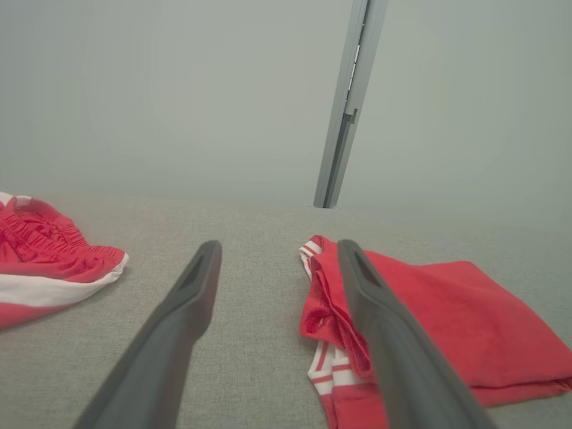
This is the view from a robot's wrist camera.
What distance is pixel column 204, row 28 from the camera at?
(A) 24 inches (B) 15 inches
A
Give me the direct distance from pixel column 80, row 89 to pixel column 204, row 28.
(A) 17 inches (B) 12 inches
B
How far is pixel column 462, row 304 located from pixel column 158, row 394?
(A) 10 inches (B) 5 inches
A
